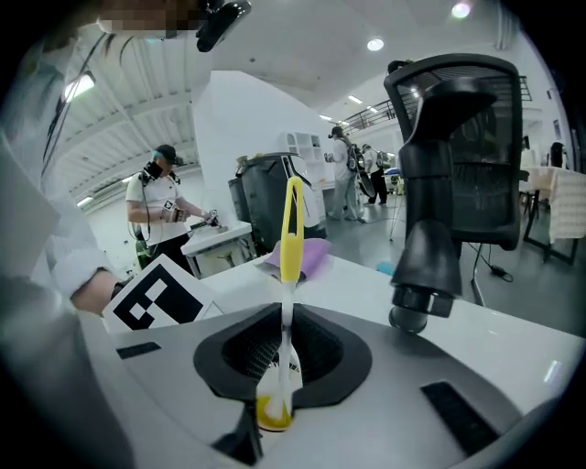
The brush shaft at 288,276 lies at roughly 0.3ft from the camera.
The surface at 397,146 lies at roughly 11.7ft from the camera.
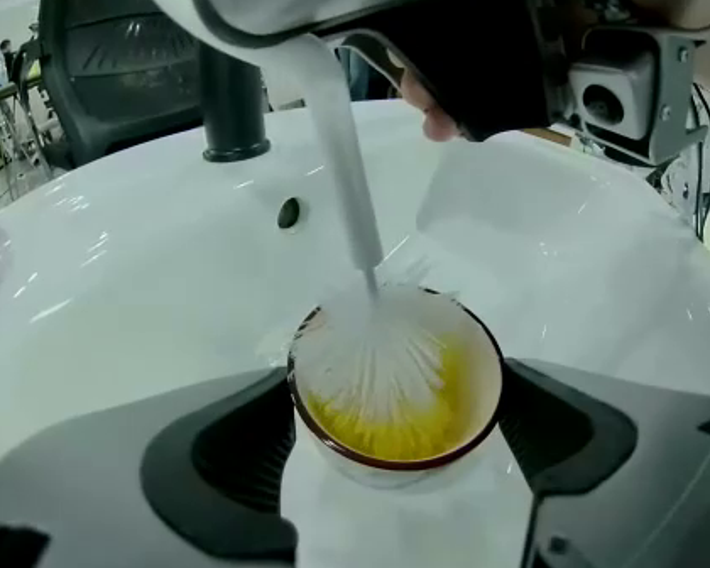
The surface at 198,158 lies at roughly 0.5ft from the camera.
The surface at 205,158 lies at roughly 0.5ft from the camera.
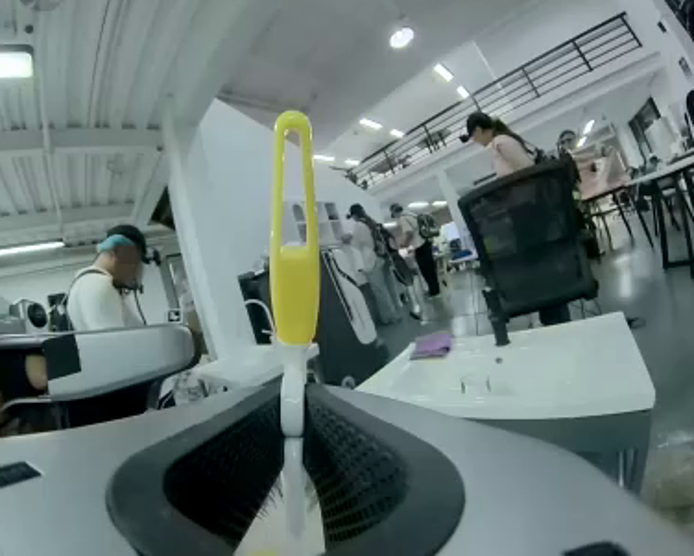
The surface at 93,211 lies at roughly 8.8ft from the camera.
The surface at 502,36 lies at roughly 14.8ft from the camera.
